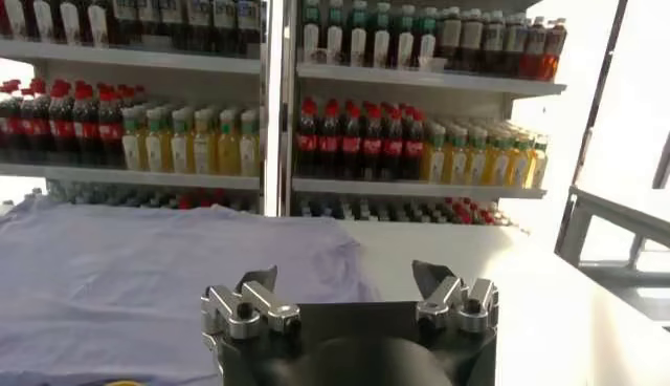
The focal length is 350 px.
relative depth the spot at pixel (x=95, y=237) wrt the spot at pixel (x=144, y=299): 9 cm
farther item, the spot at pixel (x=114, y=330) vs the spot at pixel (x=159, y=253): the spot at pixel (x=159, y=253)
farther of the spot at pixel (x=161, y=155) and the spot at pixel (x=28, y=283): the spot at pixel (x=161, y=155)
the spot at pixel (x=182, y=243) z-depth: 40 cm
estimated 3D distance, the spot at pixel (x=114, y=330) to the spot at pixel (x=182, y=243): 14 cm
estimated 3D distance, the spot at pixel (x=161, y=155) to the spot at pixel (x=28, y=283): 35 cm
